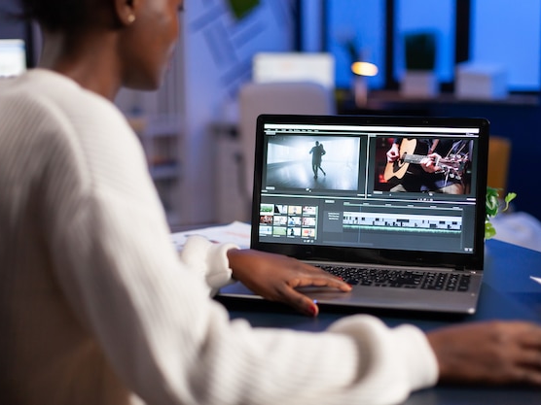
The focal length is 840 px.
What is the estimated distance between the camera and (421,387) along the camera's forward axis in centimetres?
83

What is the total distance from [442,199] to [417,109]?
139 inches

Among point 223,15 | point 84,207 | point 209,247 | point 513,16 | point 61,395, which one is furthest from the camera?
point 223,15

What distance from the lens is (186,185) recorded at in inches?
214

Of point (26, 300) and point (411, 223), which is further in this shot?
point (411, 223)

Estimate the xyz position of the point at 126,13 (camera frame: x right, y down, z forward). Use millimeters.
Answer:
(-140, -185, 822)

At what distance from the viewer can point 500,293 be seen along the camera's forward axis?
4.48 feet

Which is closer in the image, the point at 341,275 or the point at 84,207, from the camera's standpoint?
the point at 84,207

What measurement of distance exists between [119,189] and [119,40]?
20cm

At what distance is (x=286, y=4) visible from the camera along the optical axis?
6.07 meters

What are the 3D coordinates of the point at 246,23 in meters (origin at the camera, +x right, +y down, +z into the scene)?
(-0.16, -1.23, 5.79)

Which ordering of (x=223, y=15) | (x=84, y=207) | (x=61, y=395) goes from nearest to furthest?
(x=84, y=207), (x=61, y=395), (x=223, y=15)

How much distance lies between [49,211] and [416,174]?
2.86 feet

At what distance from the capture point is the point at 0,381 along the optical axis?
2.70 ft

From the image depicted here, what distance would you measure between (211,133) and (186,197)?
0.46 meters

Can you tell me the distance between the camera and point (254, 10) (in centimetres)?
578

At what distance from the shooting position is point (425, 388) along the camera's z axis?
929 mm

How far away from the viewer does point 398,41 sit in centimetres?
546

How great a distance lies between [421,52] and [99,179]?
4.45 meters

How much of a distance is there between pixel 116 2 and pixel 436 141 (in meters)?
0.80

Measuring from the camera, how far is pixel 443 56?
203 inches

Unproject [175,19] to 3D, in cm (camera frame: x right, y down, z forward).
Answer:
(-10, -19, 89)

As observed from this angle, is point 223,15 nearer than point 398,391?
No
